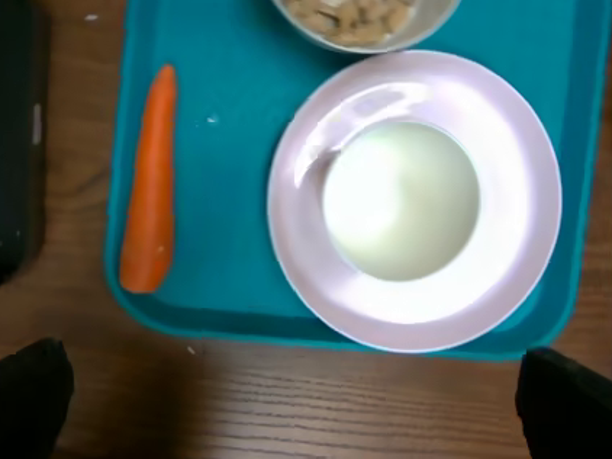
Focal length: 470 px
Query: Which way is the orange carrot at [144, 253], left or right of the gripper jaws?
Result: Left.
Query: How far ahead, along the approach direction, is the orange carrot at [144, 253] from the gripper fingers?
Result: 16.2 cm.
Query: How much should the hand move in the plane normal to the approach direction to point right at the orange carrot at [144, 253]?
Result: Left by 8.8 cm, down by 7.8 cm.
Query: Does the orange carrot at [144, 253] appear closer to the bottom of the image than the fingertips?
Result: No.
